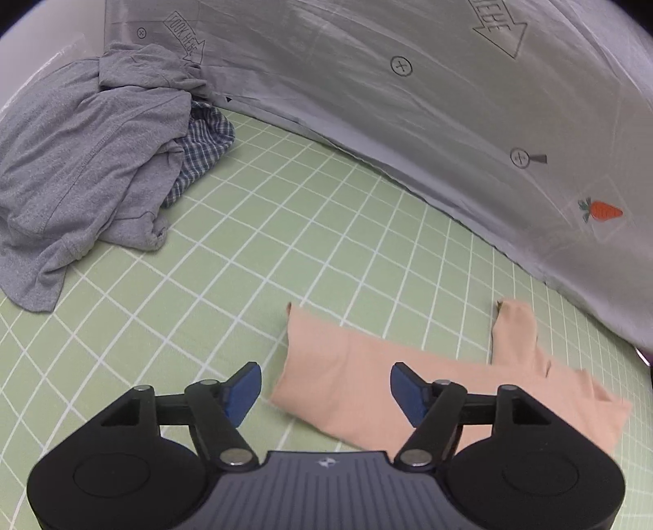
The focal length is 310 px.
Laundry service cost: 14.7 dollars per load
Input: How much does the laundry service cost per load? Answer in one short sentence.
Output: The laundry service costs 14.7 dollars per load.
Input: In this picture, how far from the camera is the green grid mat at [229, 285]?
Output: Approx. 25.4 centimeters
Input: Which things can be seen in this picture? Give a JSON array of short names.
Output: ["grey garment", "checked cloth", "peach garment", "green surface with white grid lines", "grey printed sheet", "black gripper with blue fingertips"]
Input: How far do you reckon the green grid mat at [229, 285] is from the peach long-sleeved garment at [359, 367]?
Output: Approx. 13.0 centimeters
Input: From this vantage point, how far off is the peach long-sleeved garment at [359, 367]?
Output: Approx. 24.2 centimeters
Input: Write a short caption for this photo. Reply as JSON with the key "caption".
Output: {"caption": "A black gripper with blue-tipped fingers in front of clothing on a green grid surface"}
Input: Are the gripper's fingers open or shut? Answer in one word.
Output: Open
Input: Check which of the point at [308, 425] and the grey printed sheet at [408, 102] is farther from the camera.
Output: The grey printed sheet at [408, 102]
